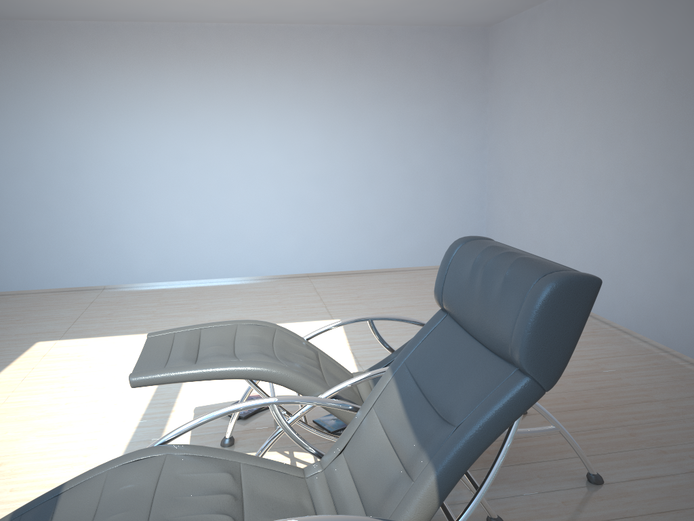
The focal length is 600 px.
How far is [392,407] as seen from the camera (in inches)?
82.9

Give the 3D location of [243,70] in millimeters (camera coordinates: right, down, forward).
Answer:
(-1172, -2155, 6814)

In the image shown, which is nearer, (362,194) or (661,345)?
(661,345)

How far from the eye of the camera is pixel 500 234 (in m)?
7.29

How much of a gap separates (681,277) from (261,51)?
16.0 ft

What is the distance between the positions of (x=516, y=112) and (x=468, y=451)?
18.9 feet

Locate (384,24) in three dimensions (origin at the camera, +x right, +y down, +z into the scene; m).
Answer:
(0.43, -2.72, 6.93)

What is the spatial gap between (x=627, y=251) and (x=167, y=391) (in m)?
3.75

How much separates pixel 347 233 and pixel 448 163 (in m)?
1.53

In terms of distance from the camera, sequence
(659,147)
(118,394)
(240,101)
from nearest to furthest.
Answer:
(118,394)
(659,147)
(240,101)

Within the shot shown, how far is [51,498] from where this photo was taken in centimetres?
204

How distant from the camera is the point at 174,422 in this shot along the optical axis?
356 centimetres

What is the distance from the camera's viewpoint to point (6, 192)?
6.59 metres

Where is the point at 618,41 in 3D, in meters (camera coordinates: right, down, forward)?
(2.21, -1.78, 4.90)

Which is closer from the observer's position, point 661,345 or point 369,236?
point 661,345

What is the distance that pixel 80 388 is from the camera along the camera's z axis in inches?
161

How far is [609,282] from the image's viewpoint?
520 cm

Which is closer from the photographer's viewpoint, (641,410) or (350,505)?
(350,505)

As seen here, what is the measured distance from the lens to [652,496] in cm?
273

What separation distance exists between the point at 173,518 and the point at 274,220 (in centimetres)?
555

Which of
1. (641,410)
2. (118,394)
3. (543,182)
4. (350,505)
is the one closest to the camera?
(350,505)

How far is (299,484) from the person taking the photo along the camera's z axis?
2160mm

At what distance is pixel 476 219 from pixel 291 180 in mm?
2409
